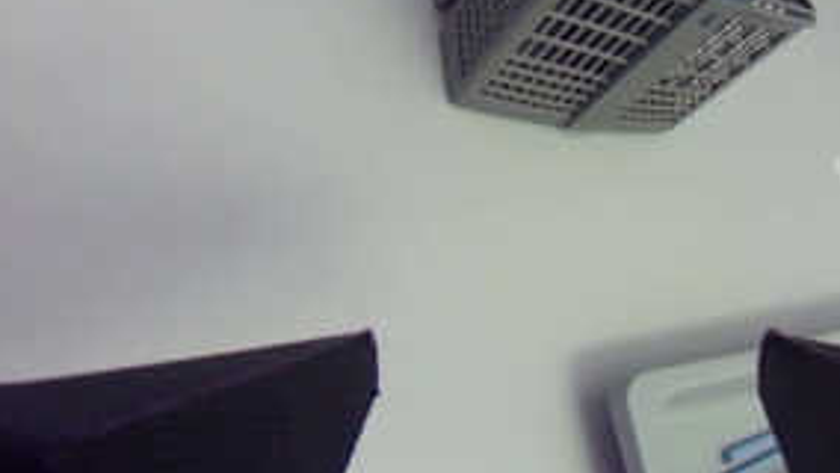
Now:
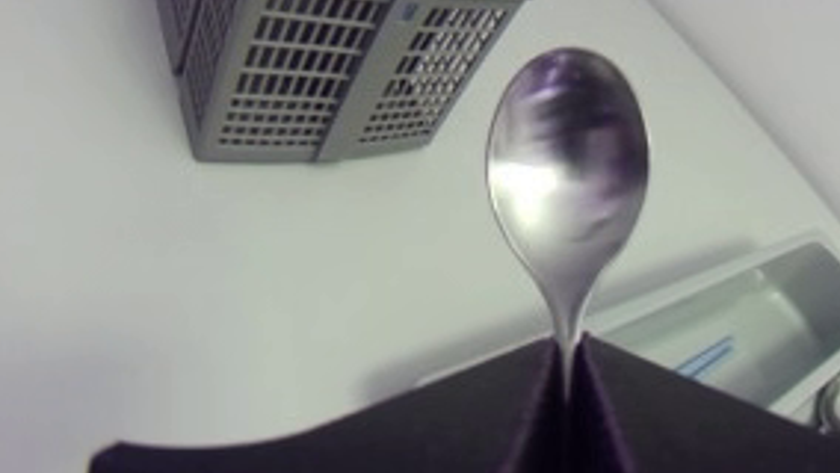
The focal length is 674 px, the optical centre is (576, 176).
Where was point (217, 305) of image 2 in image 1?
[451, 256]
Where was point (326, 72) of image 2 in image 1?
[608, 53]
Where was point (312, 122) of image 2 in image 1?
[576, 93]
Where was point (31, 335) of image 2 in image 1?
[256, 252]
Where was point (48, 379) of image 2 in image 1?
[268, 301]
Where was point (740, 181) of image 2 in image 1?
out of view
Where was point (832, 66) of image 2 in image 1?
out of view
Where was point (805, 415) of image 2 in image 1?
out of view
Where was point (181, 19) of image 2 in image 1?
out of view
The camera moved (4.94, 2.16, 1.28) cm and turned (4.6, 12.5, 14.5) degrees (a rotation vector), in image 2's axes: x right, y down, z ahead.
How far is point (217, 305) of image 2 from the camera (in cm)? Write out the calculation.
Match in image 1: (451, 256)
Lens distortion: too large to triangulate
Depth by eye ~ 24.5 cm
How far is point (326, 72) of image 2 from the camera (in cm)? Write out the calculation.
Match in image 1: (608, 53)
Lens distortion: too large to triangulate
Depth by eye ~ 28.2 cm
